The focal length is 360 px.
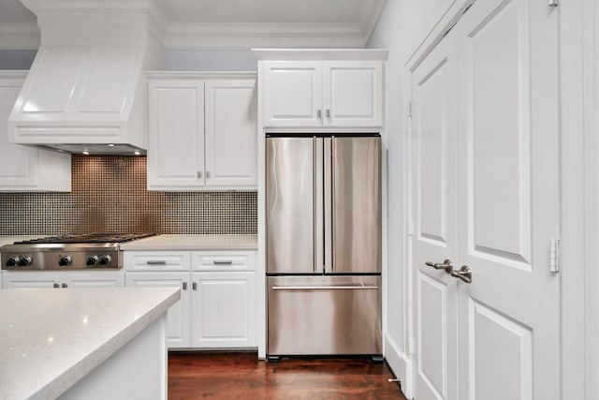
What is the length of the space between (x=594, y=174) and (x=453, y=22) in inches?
40.4

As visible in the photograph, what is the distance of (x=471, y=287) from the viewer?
145 centimetres

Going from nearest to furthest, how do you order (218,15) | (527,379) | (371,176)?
1. (527,379)
2. (371,176)
3. (218,15)

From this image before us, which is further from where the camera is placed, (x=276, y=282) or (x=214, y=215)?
(x=214, y=215)

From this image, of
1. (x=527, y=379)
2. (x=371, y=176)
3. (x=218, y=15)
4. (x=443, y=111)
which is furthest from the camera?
(x=218, y=15)

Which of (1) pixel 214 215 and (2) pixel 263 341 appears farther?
(1) pixel 214 215

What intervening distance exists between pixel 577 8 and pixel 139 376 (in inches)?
57.5

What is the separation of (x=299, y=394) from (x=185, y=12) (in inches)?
124

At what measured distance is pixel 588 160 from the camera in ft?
2.87

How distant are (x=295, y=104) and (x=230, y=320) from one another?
1.72m

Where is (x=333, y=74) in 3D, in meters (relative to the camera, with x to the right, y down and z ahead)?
(0.26, -0.94, 2.70)

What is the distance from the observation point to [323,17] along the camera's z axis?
10.6 feet

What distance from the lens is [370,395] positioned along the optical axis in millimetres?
2234

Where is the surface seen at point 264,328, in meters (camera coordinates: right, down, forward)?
(-0.26, 0.95, 2.69)

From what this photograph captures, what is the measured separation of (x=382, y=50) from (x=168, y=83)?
175 centimetres

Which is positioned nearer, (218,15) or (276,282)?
(276,282)

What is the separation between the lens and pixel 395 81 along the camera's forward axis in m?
2.48

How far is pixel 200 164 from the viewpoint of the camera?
3033mm

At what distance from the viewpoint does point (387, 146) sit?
8.91 feet

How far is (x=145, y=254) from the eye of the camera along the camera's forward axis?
2764 millimetres

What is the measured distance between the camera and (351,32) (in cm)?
338

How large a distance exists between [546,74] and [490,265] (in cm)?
65

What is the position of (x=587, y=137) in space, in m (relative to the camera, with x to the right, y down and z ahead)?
(0.70, -0.15, 0.88)
